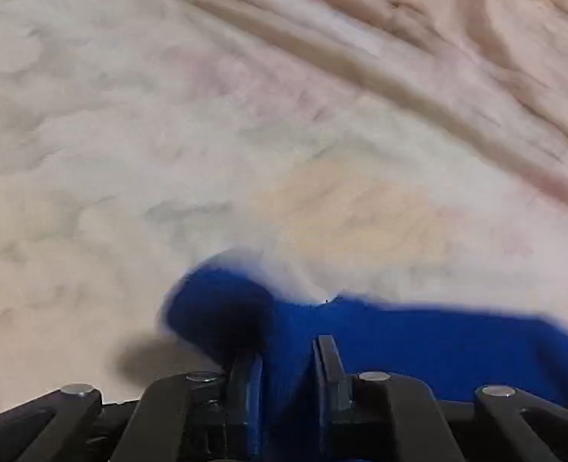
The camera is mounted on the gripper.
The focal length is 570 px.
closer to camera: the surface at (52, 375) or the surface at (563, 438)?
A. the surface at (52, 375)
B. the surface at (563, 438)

B. the surface at (563, 438)

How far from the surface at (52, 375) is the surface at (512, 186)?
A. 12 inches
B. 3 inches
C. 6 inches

A. 12 inches

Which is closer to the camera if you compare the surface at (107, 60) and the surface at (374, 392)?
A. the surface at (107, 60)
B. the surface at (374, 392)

B. the surface at (374, 392)

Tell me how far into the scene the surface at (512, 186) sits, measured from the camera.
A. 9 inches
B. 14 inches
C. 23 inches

B. 14 inches

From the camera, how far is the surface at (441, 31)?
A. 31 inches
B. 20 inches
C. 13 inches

B. 20 inches

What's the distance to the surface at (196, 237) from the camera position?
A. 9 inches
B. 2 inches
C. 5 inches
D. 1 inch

A. 9 inches

